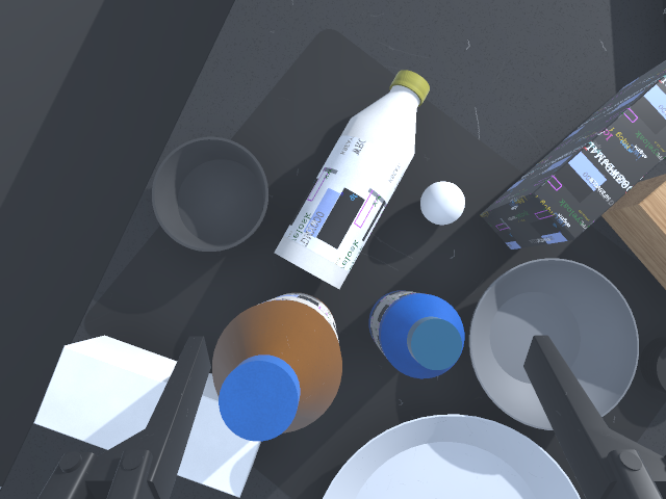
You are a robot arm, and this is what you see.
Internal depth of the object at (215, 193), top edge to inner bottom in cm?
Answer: 3.4 cm
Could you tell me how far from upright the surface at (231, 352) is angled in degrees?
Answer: 27 degrees
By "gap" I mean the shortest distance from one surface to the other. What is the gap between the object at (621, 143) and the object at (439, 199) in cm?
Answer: 2.0 cm
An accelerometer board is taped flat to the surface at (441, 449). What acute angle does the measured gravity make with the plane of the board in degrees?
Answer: 90 degrees
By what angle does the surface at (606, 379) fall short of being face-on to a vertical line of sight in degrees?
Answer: 51 degrees
